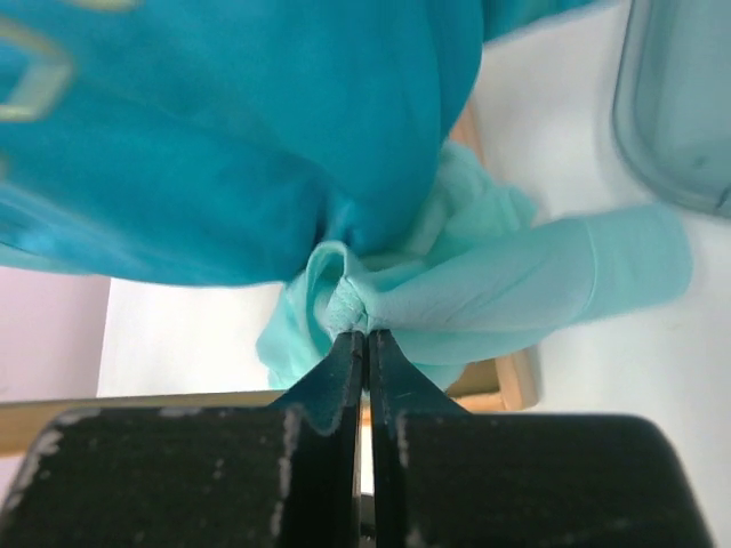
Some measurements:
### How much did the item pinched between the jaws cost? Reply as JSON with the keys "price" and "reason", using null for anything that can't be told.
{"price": null, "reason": "The photo can't show what the item cost."}

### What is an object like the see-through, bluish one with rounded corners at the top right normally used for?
It is normally used for holding or storing things.

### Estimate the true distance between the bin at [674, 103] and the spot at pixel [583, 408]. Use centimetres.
Somewhere around 26.6 centimetres.

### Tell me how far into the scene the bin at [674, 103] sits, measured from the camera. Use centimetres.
Maybe 36.4 centimetres.

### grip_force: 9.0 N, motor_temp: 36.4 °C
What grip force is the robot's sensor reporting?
The reported grip force is 9.0 N.

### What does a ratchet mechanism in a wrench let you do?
It lets you keep turning a fastener in one direction without lifting the wrench off to reset it.

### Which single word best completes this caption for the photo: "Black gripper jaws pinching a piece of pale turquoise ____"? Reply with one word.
Fabric

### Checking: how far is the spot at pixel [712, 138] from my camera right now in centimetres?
The camera is 35.1 centimetres from the spot at pixel [712, 138].

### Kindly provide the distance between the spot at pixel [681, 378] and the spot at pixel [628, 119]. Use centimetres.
Looks like 20.6 centimetres.

